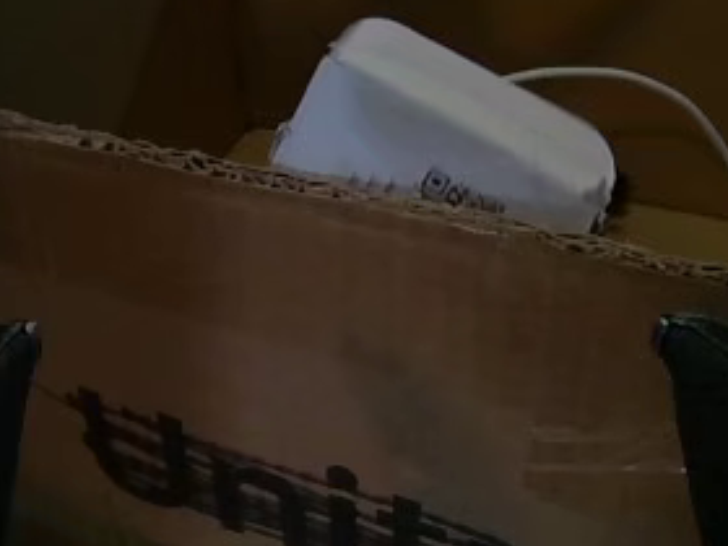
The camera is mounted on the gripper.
Between pixel (x=531, y=391) and pixel (x=435, y=448), which is at greater depth? Answer: pixel (x=435, y=448)
Estimate the distance between the camera and pixel (x=209, y=276). In m, please. Answer: about 0.203 m
What is the depth value of pixel (x=581, y=539)? In m, please. Answer: about 0.212 m
Could you estimate how far pixel (x=318, y=500) is from the camera? In m, please. Answer: about 0.238 m
What's the distance to pixel (x=518, y=297) from the camera position? In m, please. Answer: about 0.164 m
